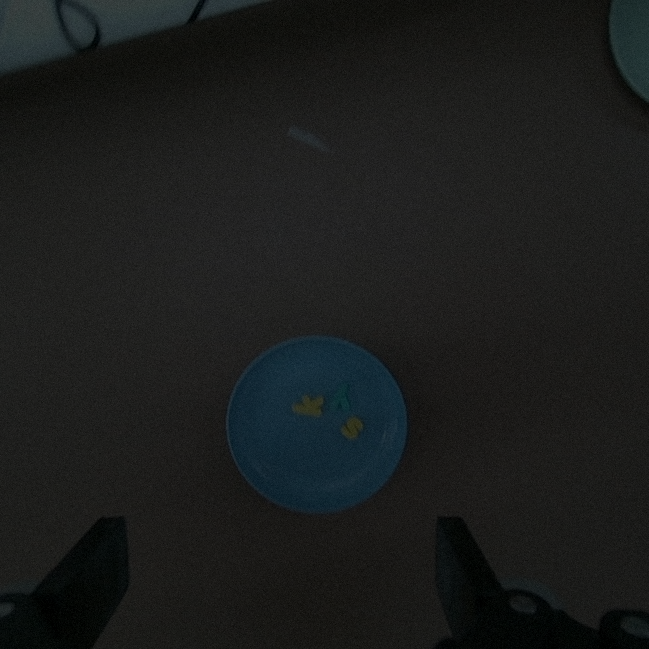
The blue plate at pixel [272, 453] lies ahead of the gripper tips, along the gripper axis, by 41.8 centimeters.
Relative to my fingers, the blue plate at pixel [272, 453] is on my left.
